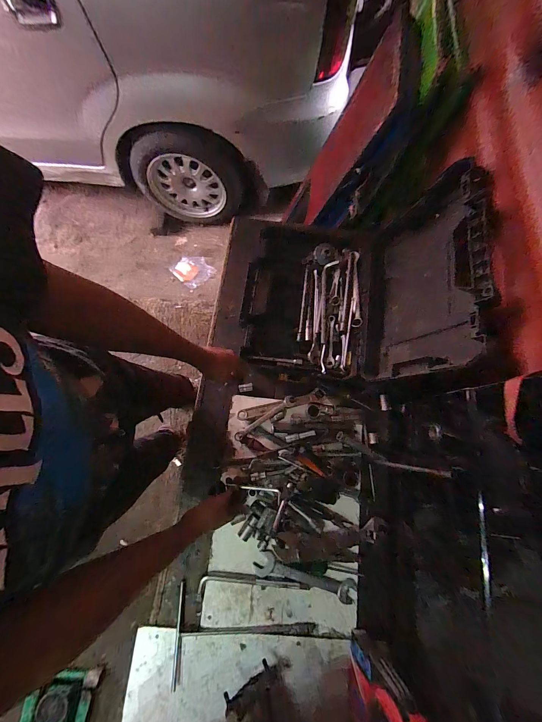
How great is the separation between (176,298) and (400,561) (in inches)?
58.12

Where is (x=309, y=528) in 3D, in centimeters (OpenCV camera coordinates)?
(9.3, 40.9, 69.4)

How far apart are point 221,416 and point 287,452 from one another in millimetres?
197

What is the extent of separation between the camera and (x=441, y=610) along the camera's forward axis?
25.99 inches

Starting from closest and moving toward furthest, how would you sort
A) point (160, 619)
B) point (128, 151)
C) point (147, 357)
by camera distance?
point (147, 357) → point (160, 619) → point (128, 151)

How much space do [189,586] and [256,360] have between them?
55.9cm

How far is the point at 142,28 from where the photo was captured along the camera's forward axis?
1096 mm

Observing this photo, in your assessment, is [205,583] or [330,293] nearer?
[205,583]

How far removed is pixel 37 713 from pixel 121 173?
2288 mm

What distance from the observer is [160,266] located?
5.485 feet

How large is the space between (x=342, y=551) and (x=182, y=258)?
1.607 m

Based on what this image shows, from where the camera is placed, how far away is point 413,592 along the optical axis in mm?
700

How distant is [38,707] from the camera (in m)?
1.036

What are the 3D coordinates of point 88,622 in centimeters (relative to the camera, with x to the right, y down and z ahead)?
(-22.8, 32.6, 35.6)

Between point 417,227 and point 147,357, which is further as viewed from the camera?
point 417,227

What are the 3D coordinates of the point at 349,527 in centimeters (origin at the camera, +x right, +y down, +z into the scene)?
(19.5, 41.3, 70.6)

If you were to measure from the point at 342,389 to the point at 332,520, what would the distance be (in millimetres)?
328

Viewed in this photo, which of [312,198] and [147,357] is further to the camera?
[312,198]

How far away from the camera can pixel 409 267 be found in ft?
2.481

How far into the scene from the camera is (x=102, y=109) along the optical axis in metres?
1.175

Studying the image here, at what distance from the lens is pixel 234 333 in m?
0.841

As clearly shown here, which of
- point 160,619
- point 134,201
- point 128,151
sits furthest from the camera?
point 134,201

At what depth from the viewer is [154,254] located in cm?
168.6
